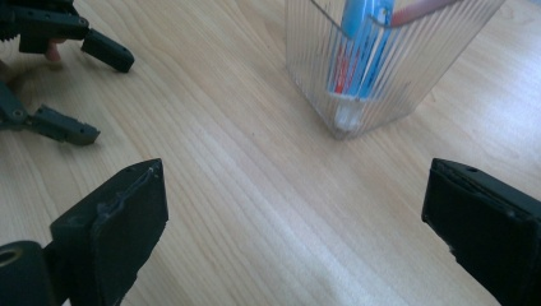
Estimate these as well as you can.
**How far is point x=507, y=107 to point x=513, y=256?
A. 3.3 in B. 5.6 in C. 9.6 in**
C

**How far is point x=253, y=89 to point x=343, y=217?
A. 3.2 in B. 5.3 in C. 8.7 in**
B

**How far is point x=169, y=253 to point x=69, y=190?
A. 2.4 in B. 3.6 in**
B

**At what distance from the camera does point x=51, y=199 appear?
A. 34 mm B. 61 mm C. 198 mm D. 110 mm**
C

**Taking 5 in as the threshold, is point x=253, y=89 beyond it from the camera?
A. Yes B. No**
A

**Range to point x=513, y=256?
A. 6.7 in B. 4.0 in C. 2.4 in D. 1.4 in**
C

